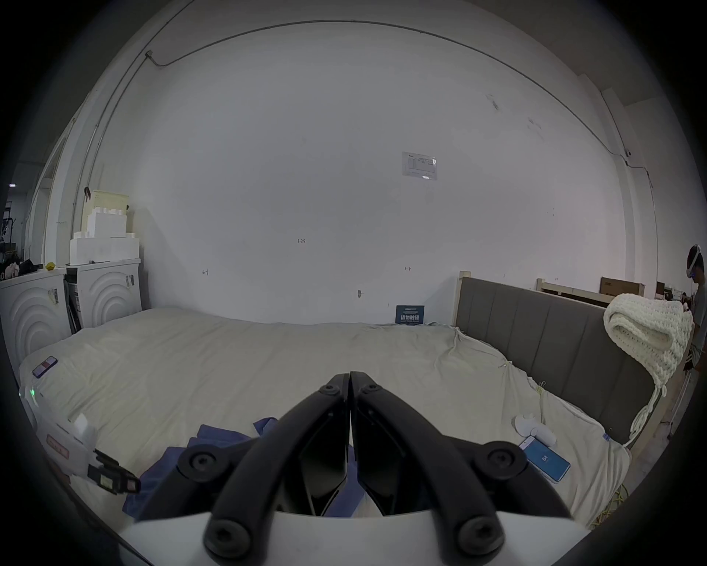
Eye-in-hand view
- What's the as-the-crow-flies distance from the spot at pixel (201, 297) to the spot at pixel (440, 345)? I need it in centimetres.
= 142.4
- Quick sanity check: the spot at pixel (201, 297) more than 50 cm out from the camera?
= yes
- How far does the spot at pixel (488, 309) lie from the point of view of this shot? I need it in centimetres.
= 82.6
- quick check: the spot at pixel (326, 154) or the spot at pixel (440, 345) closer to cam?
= spot at pixel (440, 345)
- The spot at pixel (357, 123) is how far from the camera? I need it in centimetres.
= 104.8
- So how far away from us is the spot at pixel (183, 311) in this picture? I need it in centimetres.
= 107.5
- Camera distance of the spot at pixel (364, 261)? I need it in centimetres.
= 116.8
